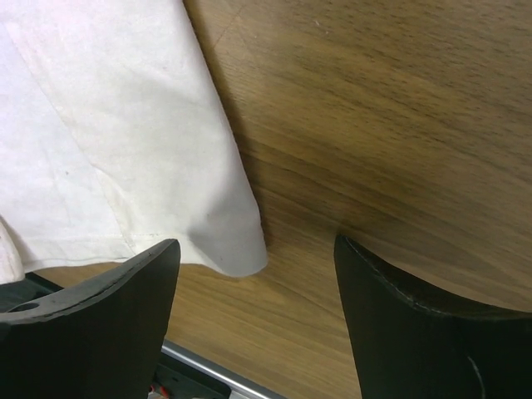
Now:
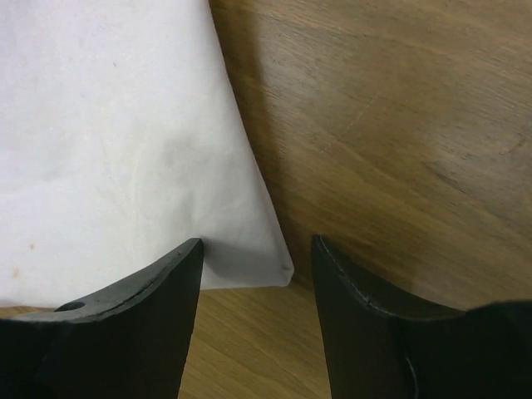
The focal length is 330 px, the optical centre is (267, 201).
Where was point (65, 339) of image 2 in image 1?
on the gripper
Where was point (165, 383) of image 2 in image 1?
on the gripper
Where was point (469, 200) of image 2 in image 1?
out of view
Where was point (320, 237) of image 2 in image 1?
on the gripper
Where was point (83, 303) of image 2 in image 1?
on the gripper
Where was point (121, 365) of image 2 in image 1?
on the gripper
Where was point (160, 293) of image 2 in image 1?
on the gripper
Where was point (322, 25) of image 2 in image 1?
out of view
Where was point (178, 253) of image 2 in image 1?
on the gripper
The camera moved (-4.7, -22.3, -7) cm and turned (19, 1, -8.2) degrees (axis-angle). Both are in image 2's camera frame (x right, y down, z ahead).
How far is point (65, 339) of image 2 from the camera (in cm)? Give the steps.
Match in image 1: it moves with the camera, so can't triangulate
Depth by eye ~ 5.0 cm
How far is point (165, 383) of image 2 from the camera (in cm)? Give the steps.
Match in image 1: it moves with the camera, so can't triangulate
Depth by eye ~ 9.5 cm
